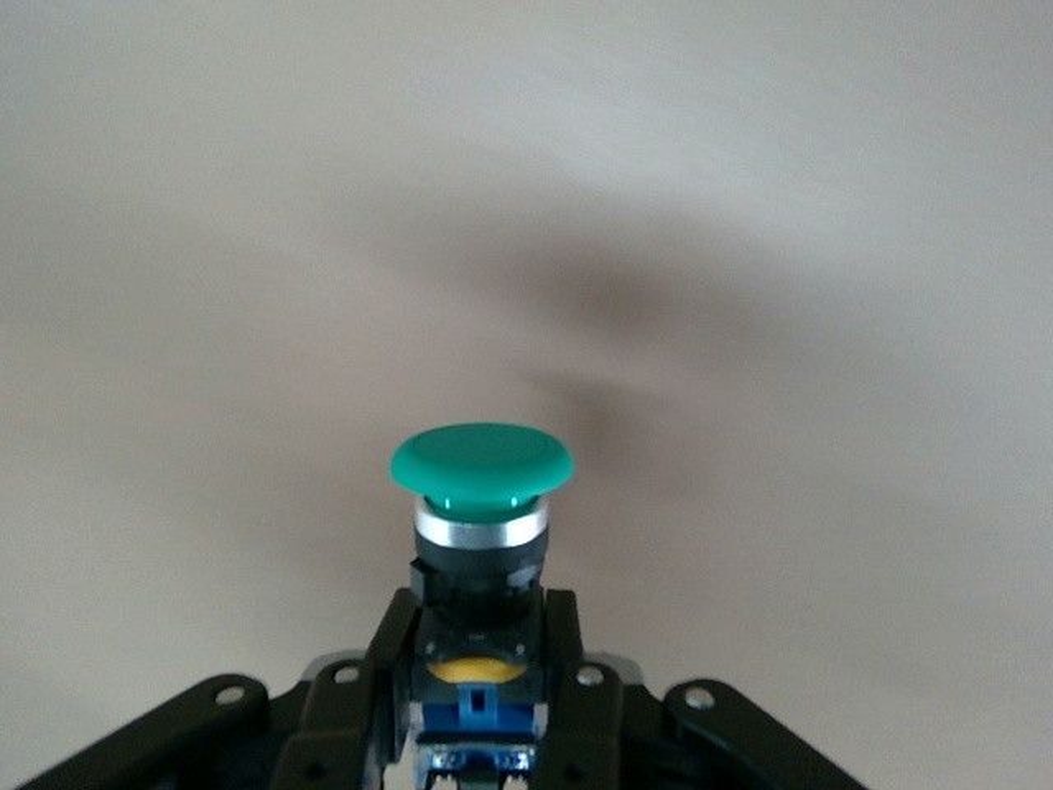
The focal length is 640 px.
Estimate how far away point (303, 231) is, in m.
0.258
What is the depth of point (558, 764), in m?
0.088
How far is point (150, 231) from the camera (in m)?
0.269
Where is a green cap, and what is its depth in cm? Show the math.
Location: (481, 473)
Edge pixels: (392, 473), (571, 473)
Size in the image = 571 − 392 = 179 px
Physical size ≈ 3.9 cm
Distance from the camera = focal length × physical size / size in the image = 640 × 3.9 / 179 = 13.9 cm
